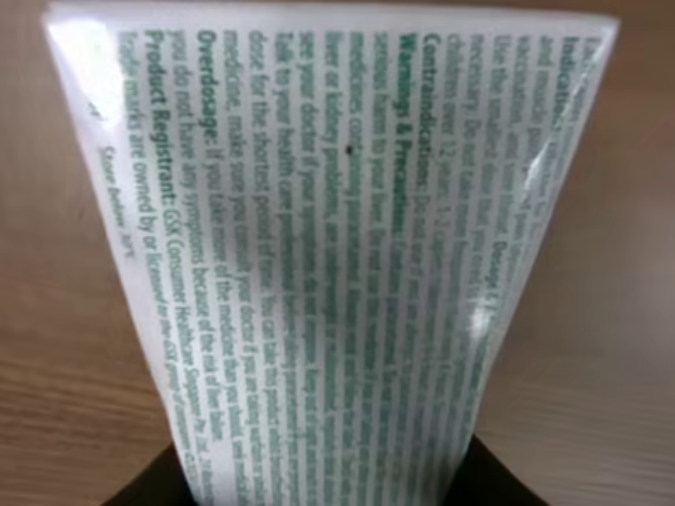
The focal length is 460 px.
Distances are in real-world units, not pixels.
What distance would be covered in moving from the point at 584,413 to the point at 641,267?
52 mm

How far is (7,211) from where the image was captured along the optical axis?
4.92 inches

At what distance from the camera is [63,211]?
12.6 cm

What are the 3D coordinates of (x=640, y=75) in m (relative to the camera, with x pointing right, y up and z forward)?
(0.087, 0.051, 0.132)

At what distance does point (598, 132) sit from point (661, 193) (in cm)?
2.9

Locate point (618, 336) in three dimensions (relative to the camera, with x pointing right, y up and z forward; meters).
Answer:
(0.091, -0.027, 0.148)

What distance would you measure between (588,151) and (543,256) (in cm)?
3.4

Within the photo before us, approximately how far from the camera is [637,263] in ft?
0.470

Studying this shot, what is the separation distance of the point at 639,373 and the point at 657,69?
0.095 m

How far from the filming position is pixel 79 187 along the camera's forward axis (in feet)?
0.412

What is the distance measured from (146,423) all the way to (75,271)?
0.052 m

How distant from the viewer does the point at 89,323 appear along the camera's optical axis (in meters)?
0.133

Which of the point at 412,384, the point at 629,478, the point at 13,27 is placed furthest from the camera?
the point at 629,478

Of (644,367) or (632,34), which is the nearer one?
(632,34)

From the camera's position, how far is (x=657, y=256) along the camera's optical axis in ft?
0.471

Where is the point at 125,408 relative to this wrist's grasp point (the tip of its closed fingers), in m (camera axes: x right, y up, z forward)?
(-0.063, -0.014, 0.044)

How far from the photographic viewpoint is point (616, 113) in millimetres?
134

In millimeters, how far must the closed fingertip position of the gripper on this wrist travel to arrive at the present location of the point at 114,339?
76

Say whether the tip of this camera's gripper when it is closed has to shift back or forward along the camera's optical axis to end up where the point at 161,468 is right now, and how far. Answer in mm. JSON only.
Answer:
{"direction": "back", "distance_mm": 33}

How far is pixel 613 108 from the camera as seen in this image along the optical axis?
133 millimetres

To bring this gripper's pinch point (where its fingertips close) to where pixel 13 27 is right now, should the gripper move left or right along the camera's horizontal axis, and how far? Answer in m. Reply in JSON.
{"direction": "left", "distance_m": 0.082}

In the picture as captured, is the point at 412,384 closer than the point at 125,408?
Yes

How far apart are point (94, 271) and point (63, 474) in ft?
0.222

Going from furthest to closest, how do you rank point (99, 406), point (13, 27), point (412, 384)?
point (99, 406) > point (13, 27) > point (412, 384)

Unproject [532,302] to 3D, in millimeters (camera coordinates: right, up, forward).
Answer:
(61, -16, 143)

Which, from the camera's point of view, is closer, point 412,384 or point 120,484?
point 412,384

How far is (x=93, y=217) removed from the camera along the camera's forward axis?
0.127m
